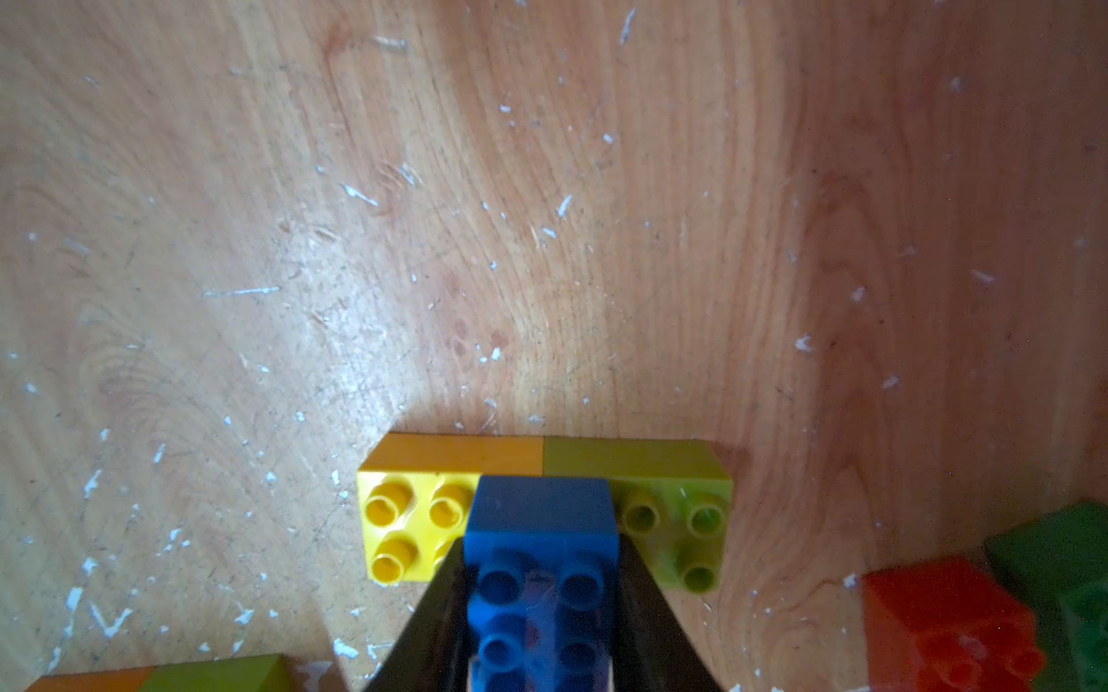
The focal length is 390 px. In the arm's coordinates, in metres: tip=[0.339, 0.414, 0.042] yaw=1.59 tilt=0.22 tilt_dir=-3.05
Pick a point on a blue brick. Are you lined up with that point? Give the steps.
Blue brick: pixel (539, 508)
Going straight down, the gripper lands at: (547, 489)
Error right in the image ≈ -0.002 m
Error up in the image ≈ 0.021 m (measured parallel to the ground, though from here the point appears below the landing spot)
Image right, in the arm's axes = (cos(yaw), sin(yaw)) = (cos(1.59), sin(1.59)) = (-0.019, 1.000)
Image up, in the arm's axes = (-sin(yaw), cos(yaw)) = (-1.000, -0.019)
Move = error right · image right + error up · image up = -0.002 · (-0.019, 1.000) + 0.021 · (-1.000, -0.019) = (-0.021, -0.002) m
Target = tip + move = (0.339, 0.414) + (-0.021, -0.002) = (0.318, 0.412) m
Length of the move = √((-0.021)² + (-0.002)²) = 0.021 m
Lined up (within 0.02 m)? 0.021 ≥ 0.02, so no
